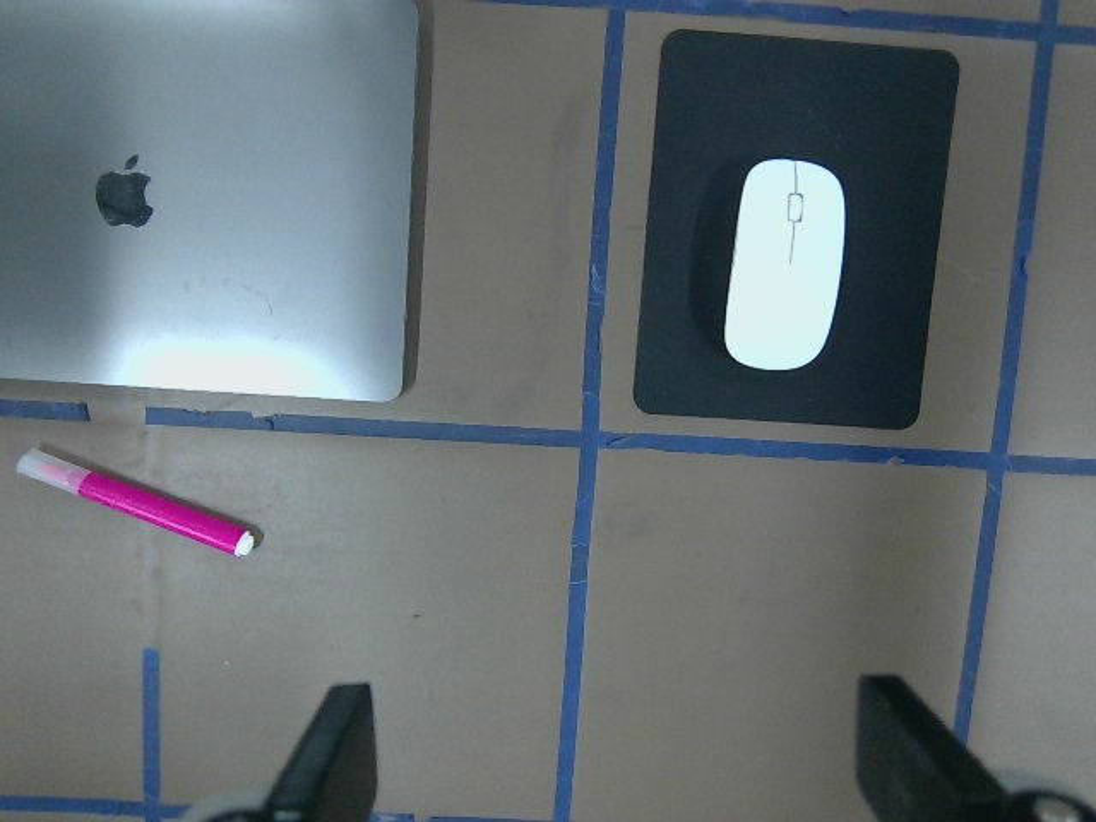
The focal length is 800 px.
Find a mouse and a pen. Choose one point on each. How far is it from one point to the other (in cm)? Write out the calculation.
Mouse: at (790, 232), depth ≈ 42.1 cm
Pen: at (112, 492), depth ≈ 44.4 cm
Difference across the image ≈ 39.7 cm
Depth difference = 44.4 - 42.1 = 2.3 cm
Distance = √(difference across the image² + depth difference²) = √(39.7² + 2.3²) = 39.8 cm
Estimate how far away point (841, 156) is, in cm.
44.0
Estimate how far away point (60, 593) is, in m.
0.460
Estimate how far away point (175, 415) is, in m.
0.449
